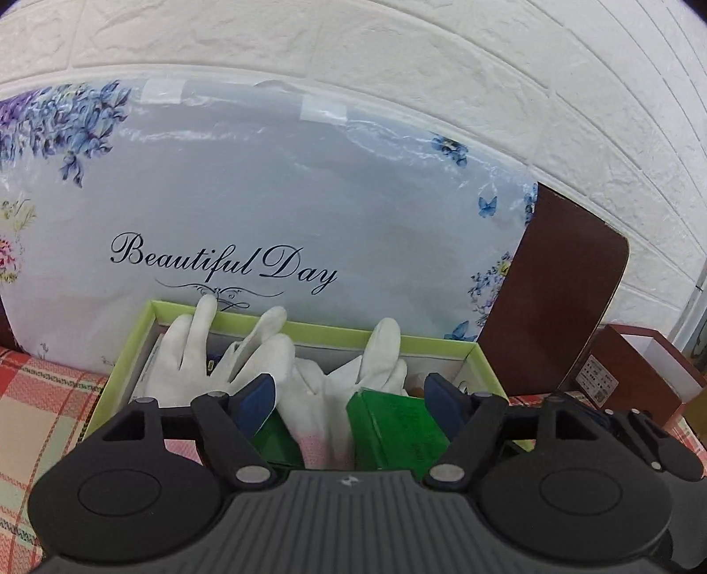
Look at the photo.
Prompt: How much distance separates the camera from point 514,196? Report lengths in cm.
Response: 23.1 centimeters or so.

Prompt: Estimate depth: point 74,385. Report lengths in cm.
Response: Estimated at 21.7 centimeters.

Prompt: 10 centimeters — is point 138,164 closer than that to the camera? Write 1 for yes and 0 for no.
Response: 0

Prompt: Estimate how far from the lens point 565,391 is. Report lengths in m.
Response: Close to 0.409 meters.

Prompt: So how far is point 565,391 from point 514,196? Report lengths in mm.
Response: Roughly 349 millimeters in a straight line.

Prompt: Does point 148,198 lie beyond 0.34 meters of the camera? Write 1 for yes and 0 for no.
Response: 0

